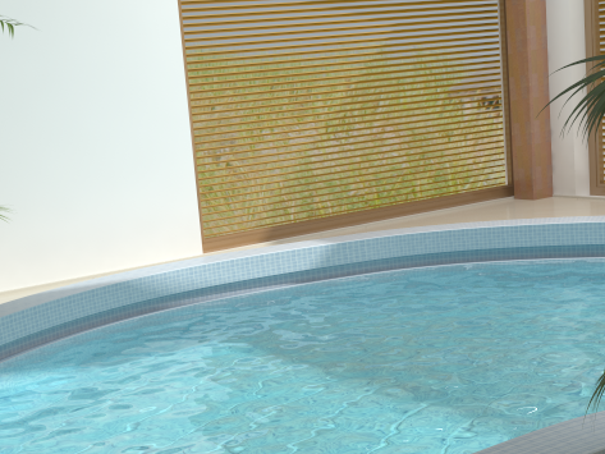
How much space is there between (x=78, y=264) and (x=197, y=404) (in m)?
3.51

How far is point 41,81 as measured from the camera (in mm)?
9633

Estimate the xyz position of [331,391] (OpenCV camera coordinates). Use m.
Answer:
(0.18, 1.00, 6.82)

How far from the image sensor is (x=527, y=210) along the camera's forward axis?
467 inches

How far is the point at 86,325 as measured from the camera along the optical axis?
9118 mm

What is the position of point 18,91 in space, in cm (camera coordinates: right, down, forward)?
(-239, -114, 952)

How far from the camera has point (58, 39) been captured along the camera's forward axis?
9690 millimetres

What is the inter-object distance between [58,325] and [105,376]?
4.73 ft

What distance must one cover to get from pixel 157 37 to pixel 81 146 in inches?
48.2

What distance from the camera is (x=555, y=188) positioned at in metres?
12.7

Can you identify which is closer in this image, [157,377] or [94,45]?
[157,377]

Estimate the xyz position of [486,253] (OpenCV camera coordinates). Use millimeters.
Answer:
(1710, 255, 10626)

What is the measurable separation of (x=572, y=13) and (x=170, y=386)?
703cm

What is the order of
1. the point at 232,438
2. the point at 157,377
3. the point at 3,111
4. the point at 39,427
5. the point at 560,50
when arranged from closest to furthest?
the point at 232,438, the point at 39,427, the point at 157,377, the point at 3,111, the point at 560,50

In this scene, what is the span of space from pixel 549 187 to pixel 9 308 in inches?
259

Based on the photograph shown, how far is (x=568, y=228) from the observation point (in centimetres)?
1034

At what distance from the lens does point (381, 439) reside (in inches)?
232

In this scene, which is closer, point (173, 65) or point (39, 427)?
point (39, 427)

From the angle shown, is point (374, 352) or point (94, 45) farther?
point (94, 45)

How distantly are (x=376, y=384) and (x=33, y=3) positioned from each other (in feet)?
15.5

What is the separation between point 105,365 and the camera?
25.9 ft

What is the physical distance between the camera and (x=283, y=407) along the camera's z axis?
6583 millimetres

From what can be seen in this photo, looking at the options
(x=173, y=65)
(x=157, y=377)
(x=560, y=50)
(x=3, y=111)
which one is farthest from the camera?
(x=560, y=50)
